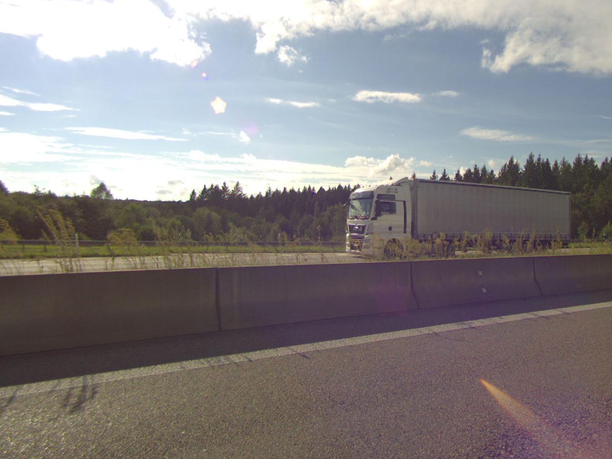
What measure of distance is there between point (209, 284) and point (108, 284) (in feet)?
4.13

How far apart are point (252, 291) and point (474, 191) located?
20623mm

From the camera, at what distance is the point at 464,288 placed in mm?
8177

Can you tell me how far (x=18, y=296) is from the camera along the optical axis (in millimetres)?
5265

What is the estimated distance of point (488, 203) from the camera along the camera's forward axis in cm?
2450

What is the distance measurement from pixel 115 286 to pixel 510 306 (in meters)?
6.26

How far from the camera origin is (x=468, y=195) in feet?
77.7

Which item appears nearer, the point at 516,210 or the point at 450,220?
the point at 450,220

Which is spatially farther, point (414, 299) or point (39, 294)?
point (414, 299)

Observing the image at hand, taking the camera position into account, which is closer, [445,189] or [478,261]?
[478,261]

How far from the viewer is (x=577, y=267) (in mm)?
10014

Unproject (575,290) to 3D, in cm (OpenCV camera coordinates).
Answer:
(597, 131, 906)

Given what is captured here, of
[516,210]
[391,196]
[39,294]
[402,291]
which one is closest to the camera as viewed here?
[39,294]

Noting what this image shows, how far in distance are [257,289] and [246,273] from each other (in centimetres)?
28

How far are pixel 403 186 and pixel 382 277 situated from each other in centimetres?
1520

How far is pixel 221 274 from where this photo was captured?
248 inches

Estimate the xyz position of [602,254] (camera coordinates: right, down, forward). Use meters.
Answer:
(7.66, 0.62, 10.53)

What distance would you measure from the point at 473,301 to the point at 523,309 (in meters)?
0.90

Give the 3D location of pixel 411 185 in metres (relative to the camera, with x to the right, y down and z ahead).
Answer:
(5.55, -2.21, 22.11)

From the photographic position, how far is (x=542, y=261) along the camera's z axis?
947 centimetres

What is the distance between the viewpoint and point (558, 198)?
2751 cm

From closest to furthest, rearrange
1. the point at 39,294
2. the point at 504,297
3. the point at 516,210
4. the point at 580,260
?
the point at 39,294, the point at 504,297, the point at 580,260, the point at 516,210

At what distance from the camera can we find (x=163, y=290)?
587cm
